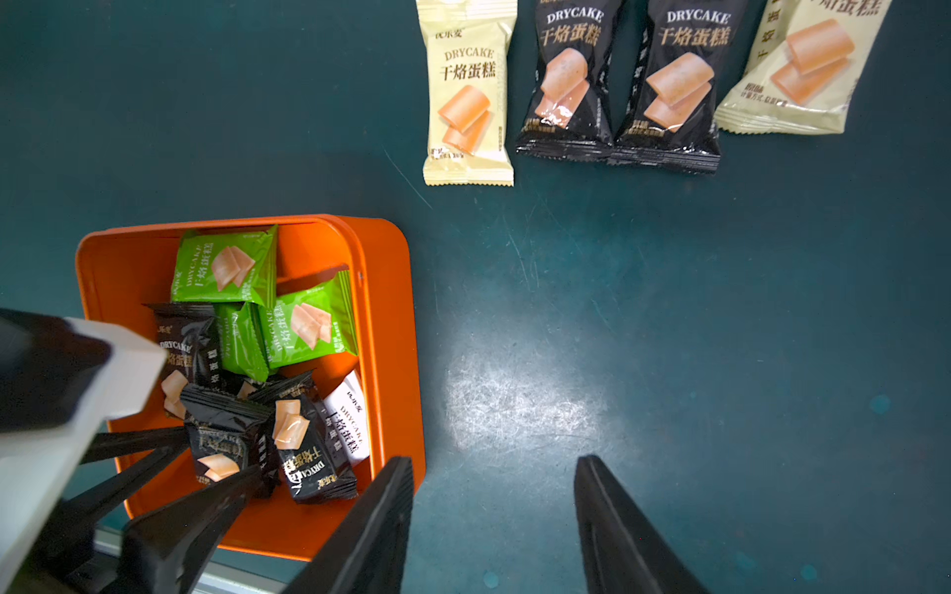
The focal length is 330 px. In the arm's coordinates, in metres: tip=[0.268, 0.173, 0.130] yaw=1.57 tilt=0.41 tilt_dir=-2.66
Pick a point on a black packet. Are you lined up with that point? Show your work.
Black packet: at (566, 128)
Where the gripper would land: (517, 358)
Error right in the picture ≈ 0.025 m
Error up in the picture ≈ 0.124 m
Picture right, in the arm's axes = (cos(yaw), sin(yaw)) = (cos(1.57), sin(1.57)) = (0.001, 1.000)
Picture up, in the arm's axes = (-sin(yaw), cos(yaw)) = (-1.000, 0.001)
Move = error right × picture right + error up × picture up = 0.025 × (0.001, 1.000) + 0.124 × (-1.000, 0.001) = (-0.124, 0.025) m
New position = tip + move = (0.268, 0.173) + (-0.124, 0.025) = (0.144, 0.198) m
Length of the move = √((-0.124)² + 0.025²) = 0.126 m
Lined up (within 0.02 m)? 0.126 ≥ 0.02, so no
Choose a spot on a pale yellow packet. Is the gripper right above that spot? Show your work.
Pale yellow packet: at (790, 95)
Where the gripper would land: (517, 358)
Error right in the picture ≈ 0.129 m
Error up in the picture ≈ 0.133 m
Picture right, in the arm's axes = (cos(yaw), sin(yaw)) = (cos(1.57), sin(1.57)) = (0.001, 1.000)
Picture up, in the arm's axes = (-sin(yaw), cos(yaw)) = (-1.000, 0.001)
Move = error right × picture right + error up × picture up = 0.129 × (0.001, 1.000) + 0.133 × (-1.000, 0.001) = (-0.133, 0.129) m
New position = tip + move = (0.268, 0.173) + (-0.133, 0.129) = (0.135, 0.302) m
Length of the move = √((-0.133)² + 0.129²) = 0.185 m
Lined up (within 0.02 m)? 0.185 ≥ 0.02, so no
